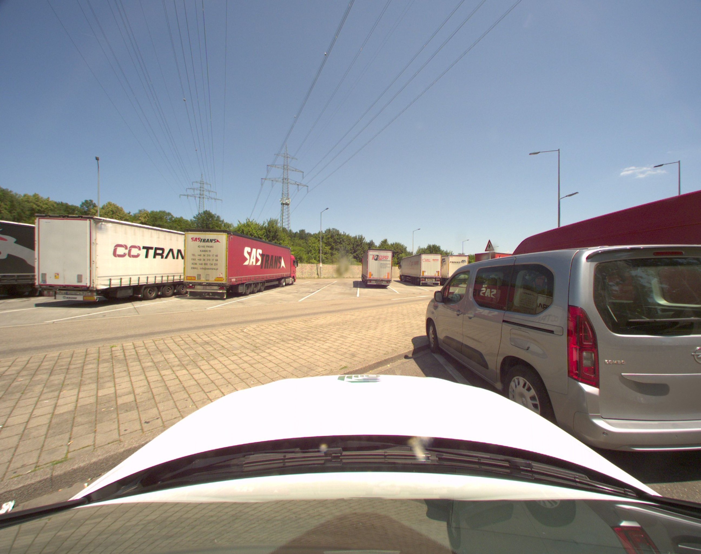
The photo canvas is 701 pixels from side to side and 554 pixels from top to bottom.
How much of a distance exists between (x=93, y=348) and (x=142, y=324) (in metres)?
3.88

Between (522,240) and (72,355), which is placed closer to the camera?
(72,355)

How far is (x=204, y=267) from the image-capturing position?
15081 mm

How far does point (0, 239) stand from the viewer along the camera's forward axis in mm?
13110

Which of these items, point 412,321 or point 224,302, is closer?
point 412,321

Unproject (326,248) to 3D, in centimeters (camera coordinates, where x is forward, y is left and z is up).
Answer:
(5384, 591, 539)

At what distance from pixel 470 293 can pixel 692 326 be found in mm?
1963

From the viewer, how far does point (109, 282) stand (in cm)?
1216

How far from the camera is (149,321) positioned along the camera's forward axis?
8.88 m

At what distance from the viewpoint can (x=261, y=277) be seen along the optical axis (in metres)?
20.3

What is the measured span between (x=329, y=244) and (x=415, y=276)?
26.6 meters

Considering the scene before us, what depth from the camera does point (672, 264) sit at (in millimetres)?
2082

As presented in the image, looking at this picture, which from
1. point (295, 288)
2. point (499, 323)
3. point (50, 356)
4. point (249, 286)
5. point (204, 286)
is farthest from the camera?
point (295, 288)

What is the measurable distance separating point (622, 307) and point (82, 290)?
16.9m

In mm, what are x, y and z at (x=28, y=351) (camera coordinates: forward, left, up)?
(5160, 6424, -1478)

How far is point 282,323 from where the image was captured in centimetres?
747

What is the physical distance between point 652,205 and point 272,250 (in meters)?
22.1

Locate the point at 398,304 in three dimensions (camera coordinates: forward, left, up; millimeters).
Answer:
(13224, -2157, -1443)

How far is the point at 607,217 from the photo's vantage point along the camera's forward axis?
4338 mm

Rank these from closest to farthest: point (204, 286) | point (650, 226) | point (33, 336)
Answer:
1. point (650, 226)
2. point (33, 336)
3. point (204, 286)

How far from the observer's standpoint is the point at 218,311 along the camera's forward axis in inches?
442

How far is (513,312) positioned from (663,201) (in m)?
2.91

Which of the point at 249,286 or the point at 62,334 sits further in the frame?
the point at 249,286
